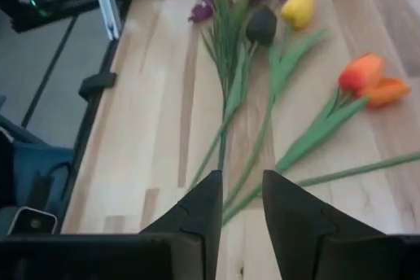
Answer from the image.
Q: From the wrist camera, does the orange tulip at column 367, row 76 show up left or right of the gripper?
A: Looks like right.
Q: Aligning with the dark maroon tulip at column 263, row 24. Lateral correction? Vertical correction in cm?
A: Move 4 cm to the right and 7 cm up to align with the dark maroon tulip at column 263, row 24.
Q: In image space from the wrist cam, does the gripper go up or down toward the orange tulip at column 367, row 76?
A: Shift up.
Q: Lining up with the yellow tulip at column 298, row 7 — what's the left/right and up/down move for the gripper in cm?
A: Move 8 cm to the right and 9 cm up to align with the yellow tulip at column 298, row 7.
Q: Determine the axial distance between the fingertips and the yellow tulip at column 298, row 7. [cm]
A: Approximately 24 cm.
